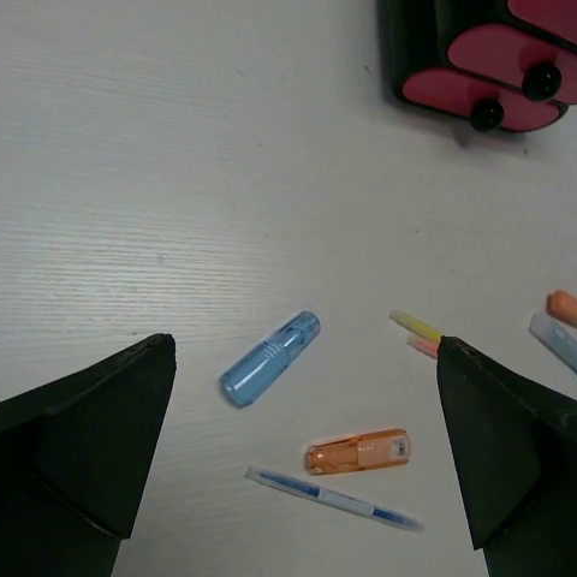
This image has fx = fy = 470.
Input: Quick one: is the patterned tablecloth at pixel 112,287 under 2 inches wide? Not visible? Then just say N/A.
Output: N/A
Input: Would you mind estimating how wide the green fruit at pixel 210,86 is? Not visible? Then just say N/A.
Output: N/A
Input: Not the length, the width: how wide is the short blue marker at pixel 271,360? Not visible? Then just say N/A.
Output: 1.0 inches
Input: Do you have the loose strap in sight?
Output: No
